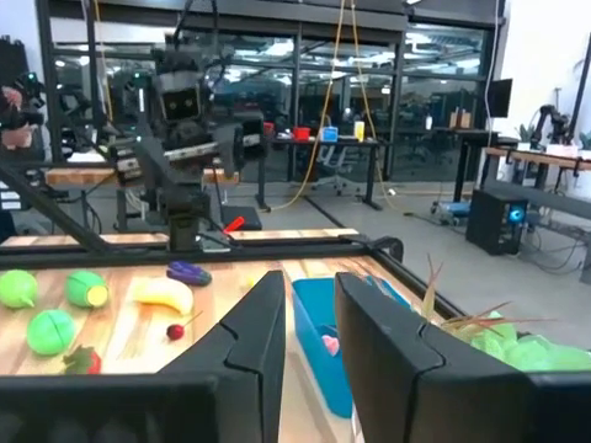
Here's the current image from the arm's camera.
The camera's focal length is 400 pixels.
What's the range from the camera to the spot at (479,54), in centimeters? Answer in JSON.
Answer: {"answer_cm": 501.3}
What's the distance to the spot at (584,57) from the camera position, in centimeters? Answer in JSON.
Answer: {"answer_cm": 406.2}
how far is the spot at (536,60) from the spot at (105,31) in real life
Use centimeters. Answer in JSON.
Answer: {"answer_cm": 477.3}
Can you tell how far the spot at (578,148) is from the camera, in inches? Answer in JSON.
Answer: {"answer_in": 124.0}
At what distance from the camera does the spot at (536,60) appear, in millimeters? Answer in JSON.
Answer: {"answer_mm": 4430}
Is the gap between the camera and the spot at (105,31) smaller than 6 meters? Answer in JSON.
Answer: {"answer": true}
